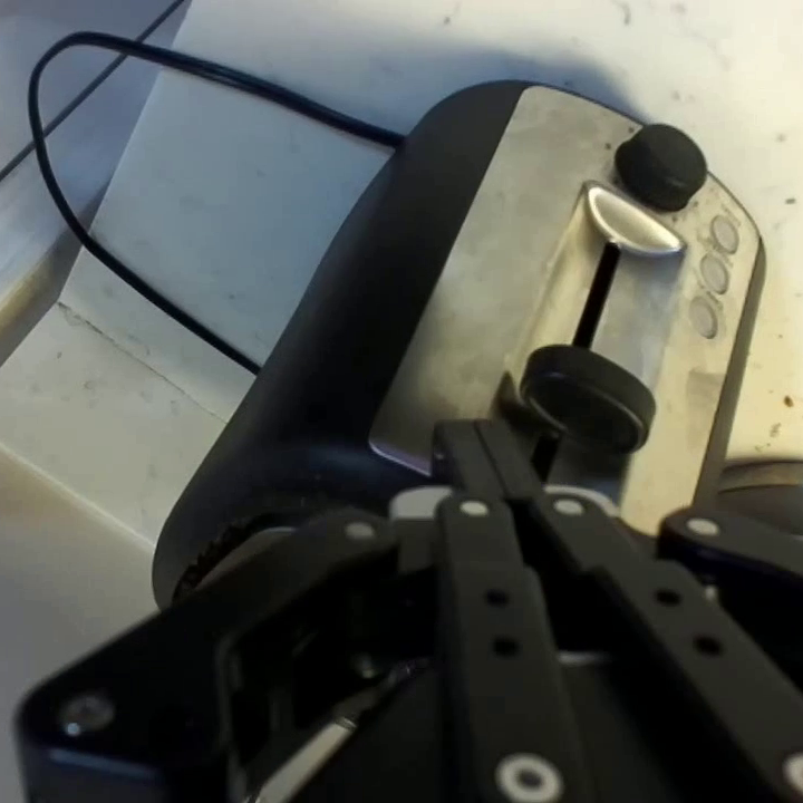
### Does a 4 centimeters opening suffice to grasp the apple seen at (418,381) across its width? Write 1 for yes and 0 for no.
no apple in this image

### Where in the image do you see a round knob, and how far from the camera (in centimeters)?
(660,167), 25.4 centimeters

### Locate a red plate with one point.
no red plate in this image

